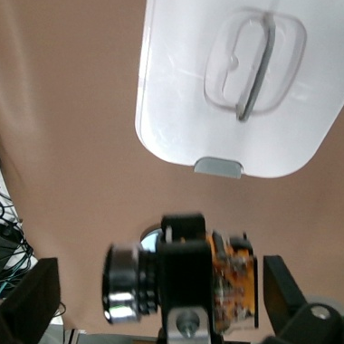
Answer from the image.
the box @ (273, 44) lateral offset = Right 0.10 meters.
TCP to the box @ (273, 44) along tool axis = 0.18 meters.
